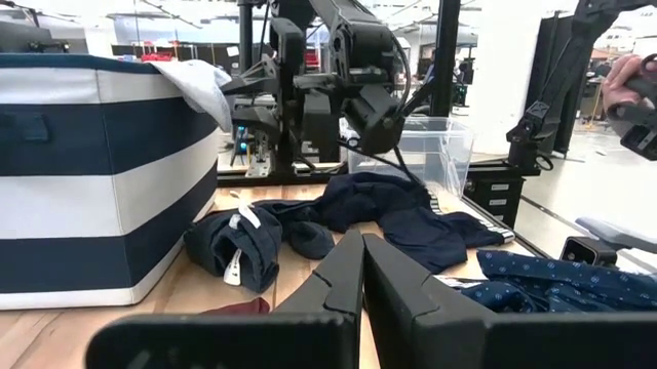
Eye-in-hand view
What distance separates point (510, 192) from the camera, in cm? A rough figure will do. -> 107 cm
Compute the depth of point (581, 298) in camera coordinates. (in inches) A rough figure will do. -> 13 in
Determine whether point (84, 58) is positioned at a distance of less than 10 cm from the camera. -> no
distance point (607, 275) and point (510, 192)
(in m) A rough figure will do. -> 0.81 m
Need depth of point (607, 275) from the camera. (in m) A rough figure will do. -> 0.33 m
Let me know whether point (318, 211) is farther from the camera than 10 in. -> yes
